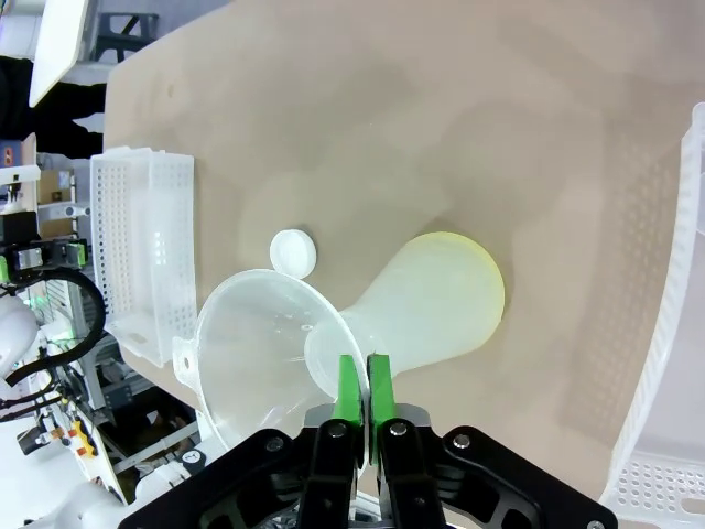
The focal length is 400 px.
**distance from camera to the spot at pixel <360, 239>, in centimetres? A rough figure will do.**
38 centimetres.

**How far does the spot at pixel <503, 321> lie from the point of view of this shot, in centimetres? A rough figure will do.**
32 centimetres.

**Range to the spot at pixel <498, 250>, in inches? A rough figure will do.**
12 inches.

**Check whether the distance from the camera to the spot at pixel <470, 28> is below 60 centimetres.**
Yep.

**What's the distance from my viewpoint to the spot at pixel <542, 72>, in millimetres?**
264 millimetres.

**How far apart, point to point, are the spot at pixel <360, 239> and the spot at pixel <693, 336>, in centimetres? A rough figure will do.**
31 centimetres.

